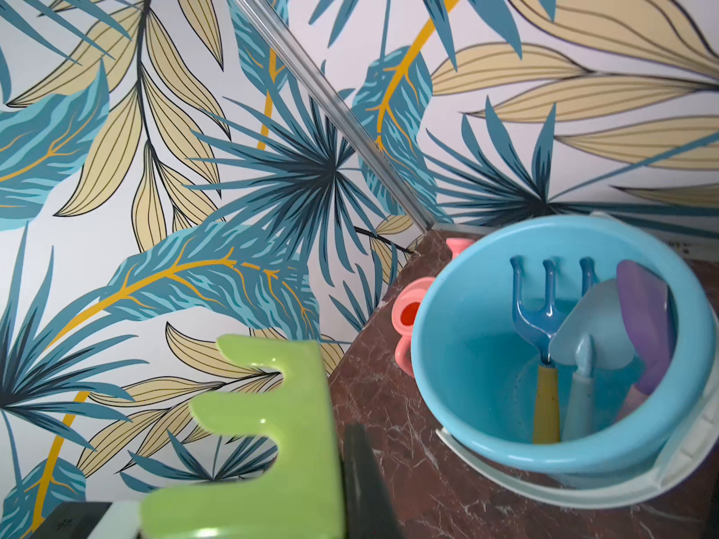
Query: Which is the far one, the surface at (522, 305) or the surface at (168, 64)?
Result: The surface at (168, 64)
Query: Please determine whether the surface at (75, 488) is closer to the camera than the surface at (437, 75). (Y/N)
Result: N
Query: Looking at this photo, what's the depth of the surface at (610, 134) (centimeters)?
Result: 36.7cm
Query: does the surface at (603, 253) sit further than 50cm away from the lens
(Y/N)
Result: N
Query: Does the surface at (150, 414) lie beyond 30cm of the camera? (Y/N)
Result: Y
